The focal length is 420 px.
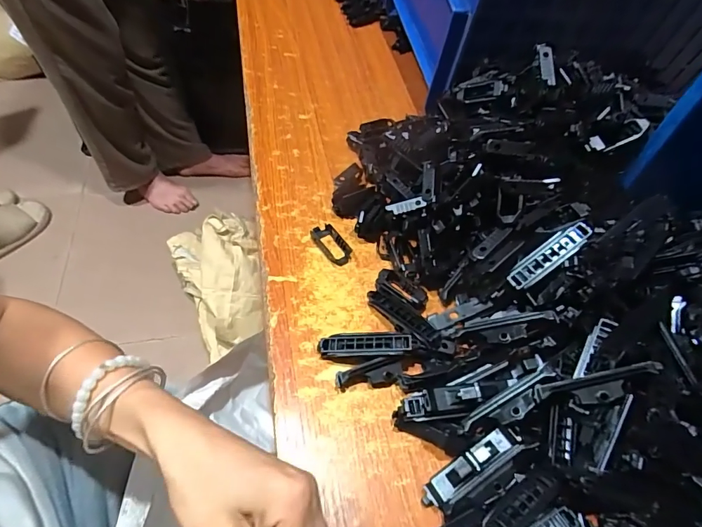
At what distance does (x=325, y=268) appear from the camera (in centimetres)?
40.6

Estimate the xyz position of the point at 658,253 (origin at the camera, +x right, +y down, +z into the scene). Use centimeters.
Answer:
(23.8, -0.8, 32.3)

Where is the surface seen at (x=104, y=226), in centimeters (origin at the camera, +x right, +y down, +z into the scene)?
(-67.7, -10.1, 114.2)

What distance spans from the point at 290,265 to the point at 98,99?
762mm

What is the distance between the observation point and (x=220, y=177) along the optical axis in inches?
48.72

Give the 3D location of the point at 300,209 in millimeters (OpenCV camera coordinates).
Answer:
(-55, -58, 448)

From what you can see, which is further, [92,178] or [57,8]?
[92,178]

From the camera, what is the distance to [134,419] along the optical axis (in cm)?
24.8

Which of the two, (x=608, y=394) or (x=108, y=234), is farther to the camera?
(x=108, y=234)

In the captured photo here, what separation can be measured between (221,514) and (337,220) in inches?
11.70

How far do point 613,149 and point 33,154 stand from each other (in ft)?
4.888

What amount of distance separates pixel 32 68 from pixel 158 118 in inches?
25.30

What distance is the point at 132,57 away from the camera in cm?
94.8

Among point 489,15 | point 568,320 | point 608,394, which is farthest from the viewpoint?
point 489,15

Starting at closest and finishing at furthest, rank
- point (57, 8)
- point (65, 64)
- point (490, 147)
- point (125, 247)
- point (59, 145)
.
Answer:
point (490, 147)
point (57, 8)
point (65, 64)
point (125, 247)
point (59, 145)

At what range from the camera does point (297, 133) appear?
0.526 m

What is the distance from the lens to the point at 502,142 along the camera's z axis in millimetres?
365

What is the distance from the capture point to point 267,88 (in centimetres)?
56.8

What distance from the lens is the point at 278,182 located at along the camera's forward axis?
0.470 meters

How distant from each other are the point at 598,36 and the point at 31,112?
60.20 inches

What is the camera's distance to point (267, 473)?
0.217m

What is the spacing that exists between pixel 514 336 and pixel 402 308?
3.69 inches

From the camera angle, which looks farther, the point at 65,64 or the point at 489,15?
the point at 65,64
